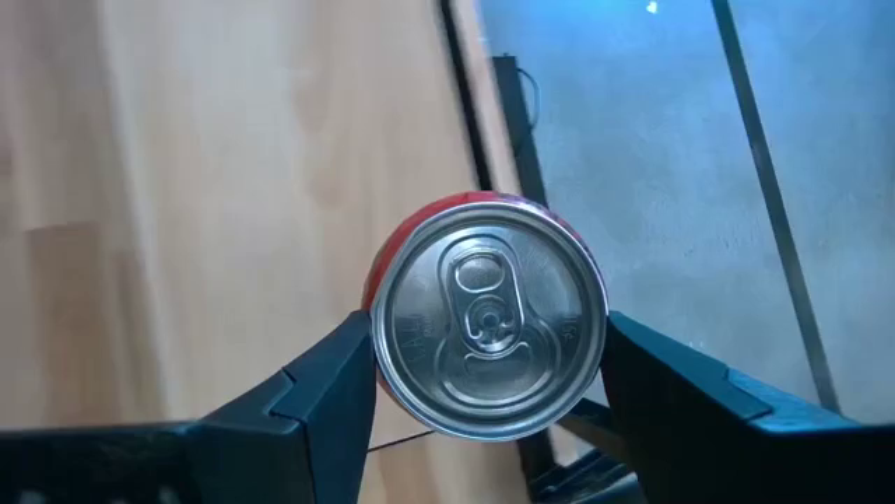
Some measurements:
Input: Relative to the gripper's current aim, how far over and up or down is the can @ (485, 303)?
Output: I'd say 4 millimetres to the left and 10 millimetres up.
